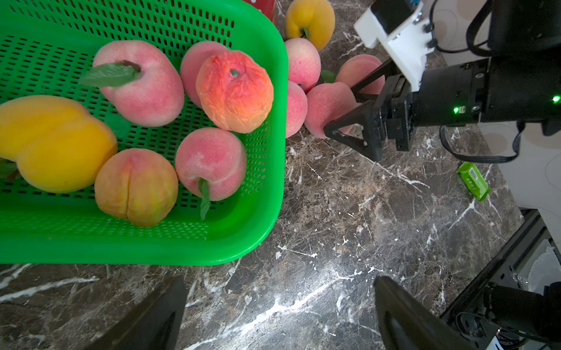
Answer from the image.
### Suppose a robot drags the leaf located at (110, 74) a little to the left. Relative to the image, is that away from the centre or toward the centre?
Away from the centre

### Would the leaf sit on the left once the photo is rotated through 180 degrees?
No

